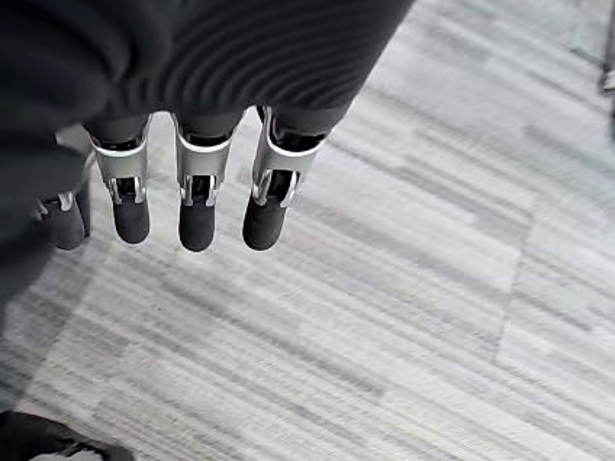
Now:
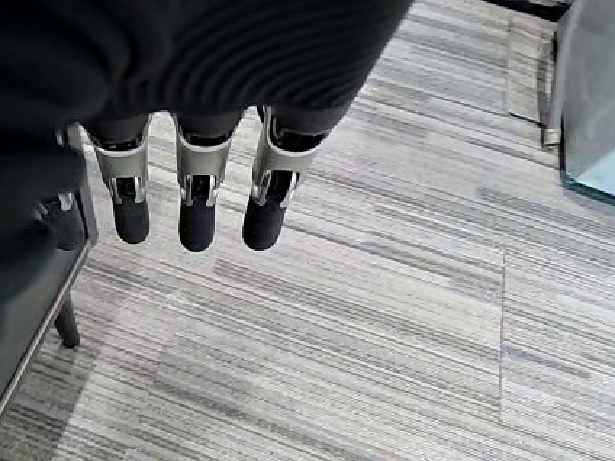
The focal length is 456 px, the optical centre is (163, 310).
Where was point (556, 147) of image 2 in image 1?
[614, 92]
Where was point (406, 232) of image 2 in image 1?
[442, 162]
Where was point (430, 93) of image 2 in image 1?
[497, 13]
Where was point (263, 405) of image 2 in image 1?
[266, 318]
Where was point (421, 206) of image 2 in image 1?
[463, 137]
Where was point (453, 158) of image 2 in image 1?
[506, 88]
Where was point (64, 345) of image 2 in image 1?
hidden
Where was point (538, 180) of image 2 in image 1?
[588, 126]
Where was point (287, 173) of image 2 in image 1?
on the gripper
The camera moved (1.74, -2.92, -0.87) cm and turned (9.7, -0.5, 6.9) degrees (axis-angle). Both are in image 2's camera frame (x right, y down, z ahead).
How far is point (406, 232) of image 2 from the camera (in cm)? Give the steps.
In image 1: (442, 162)
Lens distortion: small
Corrected for the turn = (442, 162) rotated by (-9.7, 0.5, -6.9) degrees = (420, 212)
Shift in y = 212 - 232 = -20 px
Pixels from centre = 212 - 310 = -98 px
Depth = (focal length * move down - pixels from centre * move ahead) / shift = (456 * (-2.92) - (-98) * (-0.87)) / (-20) = (-1331.52 - 85.26) / (-20) = -1416.78 / (-20) = 70.8 cm
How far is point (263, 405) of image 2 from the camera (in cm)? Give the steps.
In image 1: (266, 318)
Lens distortion: small
Corrected for the turn = (266, 318) rotated by (-9.7, 0.5, -6.9) degrees = (277, 383)
Shift in y = 383 - 405 = -22 px
Pixels from centre = 383 - 310 = 73 px
Depth = (focal length * move down - pixels from centre * move ahead) / shift = (456 * (-2.92) - 73 * (-0.87)) / (-22) = (-1331.52 - (-63.51)) / (-22) = -1268.01 / (-22) = 57.6 cm
